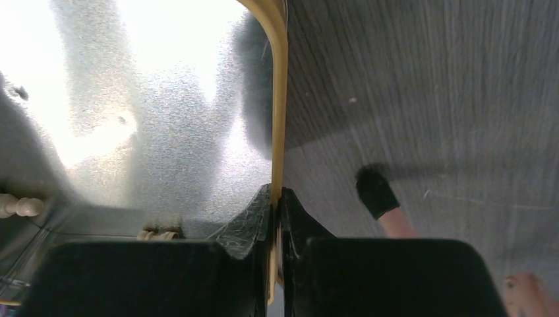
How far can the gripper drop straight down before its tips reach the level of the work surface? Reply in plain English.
The tips are 1.2 in up.
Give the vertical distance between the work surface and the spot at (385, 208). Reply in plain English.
Its height is 1.0 in.
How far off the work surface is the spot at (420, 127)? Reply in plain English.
It's 0.0 in up.
